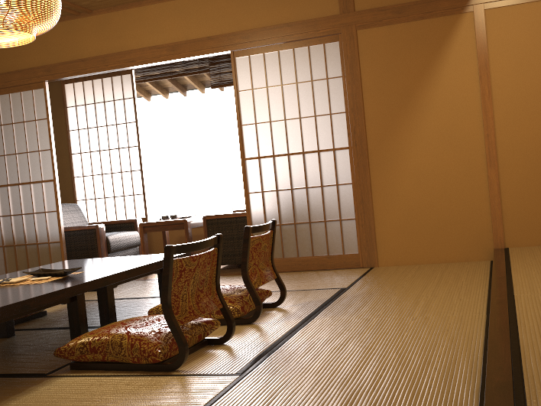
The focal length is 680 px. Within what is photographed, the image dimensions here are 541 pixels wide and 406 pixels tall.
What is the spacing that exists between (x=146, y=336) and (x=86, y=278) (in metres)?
0.77

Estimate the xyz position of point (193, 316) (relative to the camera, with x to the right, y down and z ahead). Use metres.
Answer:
(-0.34, 0.51, 3.03)

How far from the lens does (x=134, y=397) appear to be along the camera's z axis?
2606 millimetres

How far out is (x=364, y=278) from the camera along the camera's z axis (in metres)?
4.99

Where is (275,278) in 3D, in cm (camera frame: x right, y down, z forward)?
(3, 46, 413)

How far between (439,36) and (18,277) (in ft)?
11.6

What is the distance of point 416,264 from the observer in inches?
214

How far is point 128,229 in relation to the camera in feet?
24.7

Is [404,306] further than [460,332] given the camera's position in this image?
Yes

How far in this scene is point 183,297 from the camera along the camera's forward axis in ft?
9.91

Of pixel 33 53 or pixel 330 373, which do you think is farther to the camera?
pixel 33 53

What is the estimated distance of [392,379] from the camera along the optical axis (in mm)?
2490

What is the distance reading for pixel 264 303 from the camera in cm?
420

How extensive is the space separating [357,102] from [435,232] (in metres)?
1.22

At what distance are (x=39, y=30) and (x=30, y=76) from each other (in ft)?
8.82

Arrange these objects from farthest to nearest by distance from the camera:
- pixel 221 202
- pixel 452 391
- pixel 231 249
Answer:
pixel 221 202
pixel 231 249
pixel 452 391

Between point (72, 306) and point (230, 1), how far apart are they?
128 inches

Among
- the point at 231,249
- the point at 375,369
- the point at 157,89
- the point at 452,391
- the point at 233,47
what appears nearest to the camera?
the point at 452,391

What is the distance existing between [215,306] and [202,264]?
0.23 meters

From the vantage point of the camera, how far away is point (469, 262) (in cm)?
526

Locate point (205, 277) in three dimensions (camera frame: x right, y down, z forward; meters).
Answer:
(-0.30, 0.35, 3.17)

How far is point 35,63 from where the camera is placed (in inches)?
256

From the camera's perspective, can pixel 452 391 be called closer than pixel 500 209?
Yes
